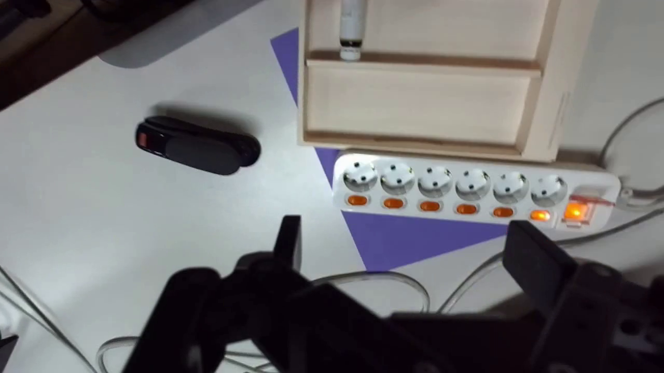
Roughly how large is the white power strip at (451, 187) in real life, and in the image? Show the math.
Actual size ≈ 32.1 cm
Edge pixels: (333, 179), (615, 200)
Size in pixels = √((615 - 333)² + (200 - 179)²) = 283 px
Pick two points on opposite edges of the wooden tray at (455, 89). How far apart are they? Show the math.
Actual size ≈ 28.0 cm
Edge pixels: (299, 80), (575, 80)
Size in pixels = 575 - 299 = 276 px
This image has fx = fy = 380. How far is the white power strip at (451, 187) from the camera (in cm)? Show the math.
Depth = focal length · actual size / size in pixels = 380 · 32.1 / 283 = 43.1 cm
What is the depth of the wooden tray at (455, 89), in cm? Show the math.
Depth = focal length · actual size / size in pixels = 380 · 28.0 / 276 = 38.6 cm
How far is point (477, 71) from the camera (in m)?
0.388
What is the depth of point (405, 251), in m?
0.515
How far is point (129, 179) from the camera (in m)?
0.478
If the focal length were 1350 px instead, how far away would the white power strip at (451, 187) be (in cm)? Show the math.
Depth = focal length · actual size / size in pixels = 1350 · 32.1 / 283 = 153.1 cm
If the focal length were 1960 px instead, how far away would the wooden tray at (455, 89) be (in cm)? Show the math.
Depth = focal length · actual size / size in pixels = 1960 · 28.0 / 276 = 198.8 cm
